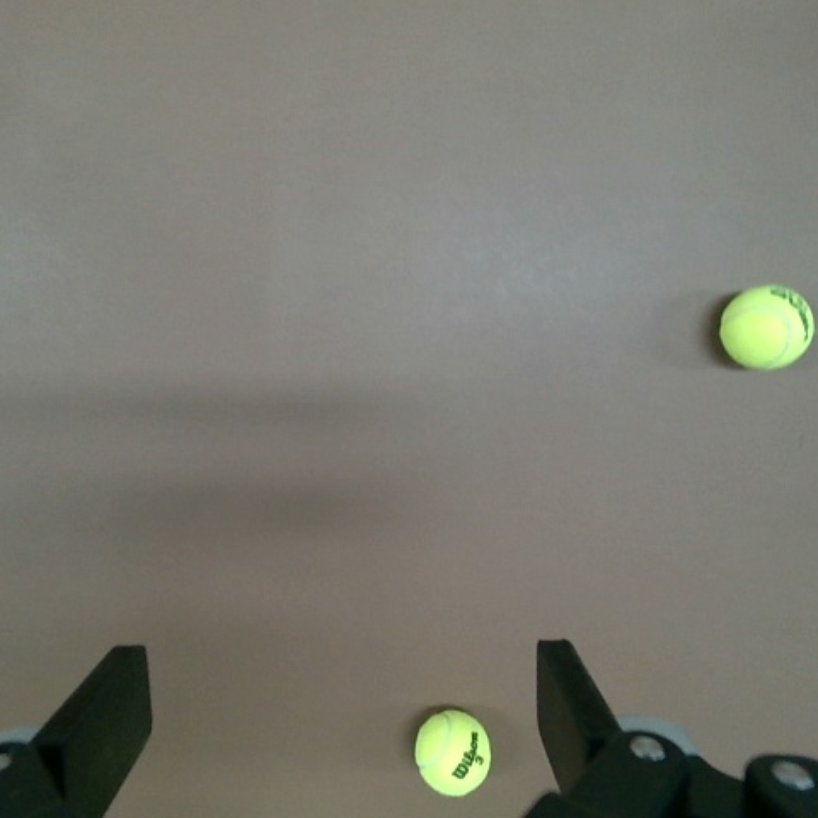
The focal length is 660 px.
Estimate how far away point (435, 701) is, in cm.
62.3
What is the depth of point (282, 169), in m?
0.55
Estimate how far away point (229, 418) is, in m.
0.59
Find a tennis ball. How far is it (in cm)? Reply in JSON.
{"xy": [450, 750], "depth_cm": 57.2}
